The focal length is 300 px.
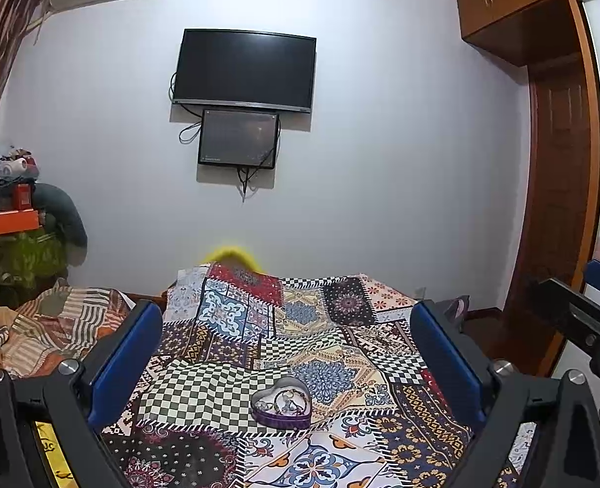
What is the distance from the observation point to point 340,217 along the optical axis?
67.14 inches

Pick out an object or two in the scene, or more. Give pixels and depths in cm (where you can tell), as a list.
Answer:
- TV (244, 70): 136.0 cm
- striped cloth (54, 324): 77.9 cm
- purple heart-shaped box (281, 404): 44.9 cm
- wooden wardrobe (556, 206)
- patchwork bedspread (315, 467): 30.8 cm
- cluttered stand (19, 245)

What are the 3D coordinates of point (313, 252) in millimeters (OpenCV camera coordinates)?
(76, 51, 1733)

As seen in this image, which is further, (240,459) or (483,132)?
(483,132)

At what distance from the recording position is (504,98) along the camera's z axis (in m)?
1.704

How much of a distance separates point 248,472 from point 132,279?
1.571 meters

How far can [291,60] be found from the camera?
1.386 metres

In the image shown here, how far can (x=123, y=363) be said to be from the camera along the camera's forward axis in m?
0.084

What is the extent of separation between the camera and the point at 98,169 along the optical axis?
140.4cm

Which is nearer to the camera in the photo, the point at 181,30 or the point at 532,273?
the point at 181,30

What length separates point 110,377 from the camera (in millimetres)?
74

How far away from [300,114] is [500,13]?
1454 mm

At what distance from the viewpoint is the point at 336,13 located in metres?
1.403

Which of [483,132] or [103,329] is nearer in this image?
[103,329]

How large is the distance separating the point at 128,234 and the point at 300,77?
50.63 inches

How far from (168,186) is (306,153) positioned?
30.40 inches

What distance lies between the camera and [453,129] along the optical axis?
169.1cm

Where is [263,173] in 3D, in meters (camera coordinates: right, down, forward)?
(-0.196, -0.371, 1.577)
